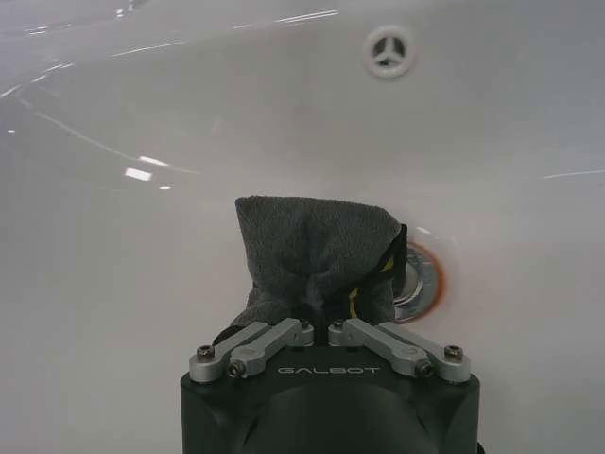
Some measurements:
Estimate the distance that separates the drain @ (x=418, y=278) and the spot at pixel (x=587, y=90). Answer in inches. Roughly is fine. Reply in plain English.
Taking depth into account, the drain @ (x=418, y=278) and the spot at pixel (x=587, y=90) are 5 inches apart.

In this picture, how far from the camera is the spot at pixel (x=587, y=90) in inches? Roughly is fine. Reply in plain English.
The estimated depth of the spot at pixel (x=587, y=90) from the camera is 7 inches.

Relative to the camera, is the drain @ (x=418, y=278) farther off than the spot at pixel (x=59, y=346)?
No.

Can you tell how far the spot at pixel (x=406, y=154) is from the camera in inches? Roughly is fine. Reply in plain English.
The spot at pixel (x=406, y=154) appears at a camera distance of 9 inches.

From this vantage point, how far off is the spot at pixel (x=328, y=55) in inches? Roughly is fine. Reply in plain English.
From the viewpoint of this photo, the spot at pixel (x=328, y=55) is 8 inches away.

